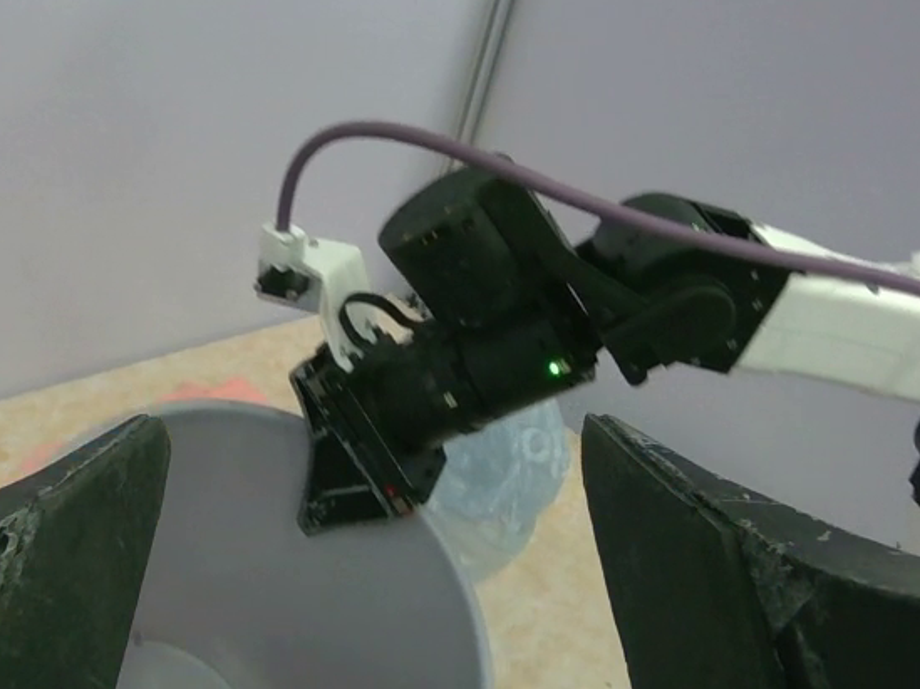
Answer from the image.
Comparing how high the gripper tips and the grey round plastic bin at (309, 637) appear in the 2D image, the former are higher.
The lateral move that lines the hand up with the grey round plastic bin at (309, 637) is 0.040m to the left.
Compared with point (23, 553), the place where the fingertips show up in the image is higher.
